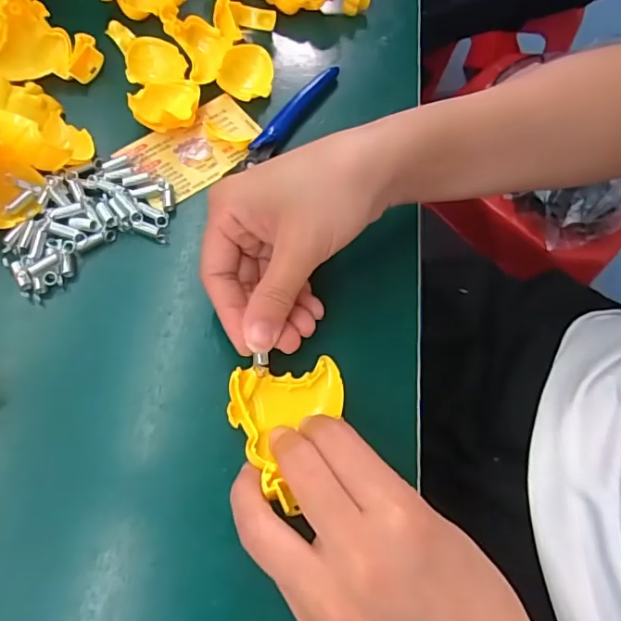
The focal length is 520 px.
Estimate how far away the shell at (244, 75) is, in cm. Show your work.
Edge pixels: (244, 42), (244, 102)
Actual size ~ 4.0 cm
Size in the image = 102 - 42 = 60 px
Distance = focal length * actual size / size in the image = 520 * 4.0 / 60 = 34.7 cm
